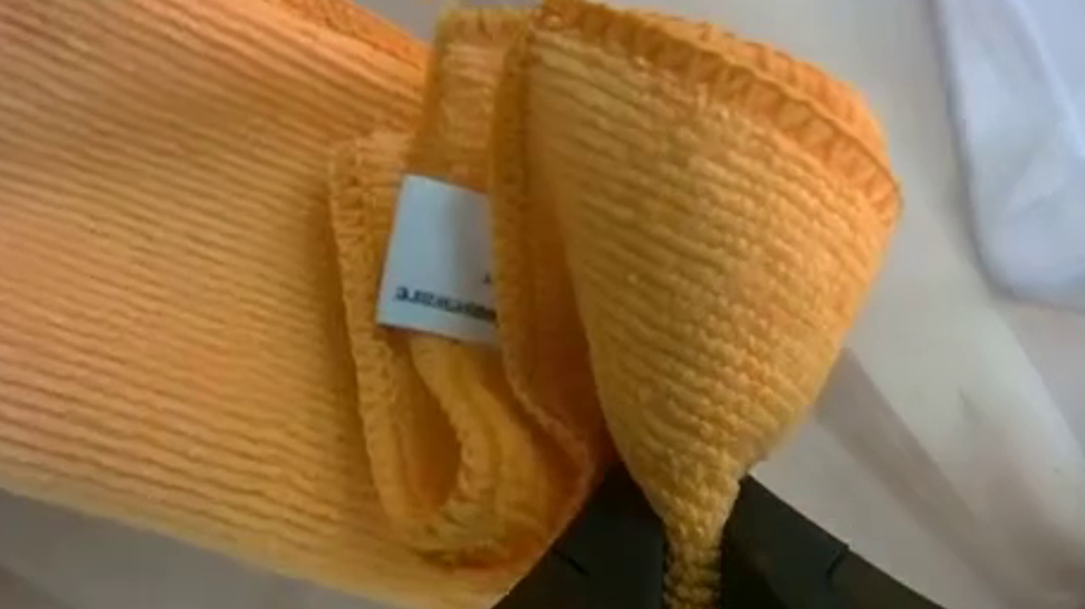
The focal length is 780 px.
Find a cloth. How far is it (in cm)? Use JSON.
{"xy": [151, 120], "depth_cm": 11.3}
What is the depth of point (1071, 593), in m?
0.242
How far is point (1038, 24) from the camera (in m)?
0.206
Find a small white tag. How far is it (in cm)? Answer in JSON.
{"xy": [436, 284], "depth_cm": 11.4}
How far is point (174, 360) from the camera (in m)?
0.113
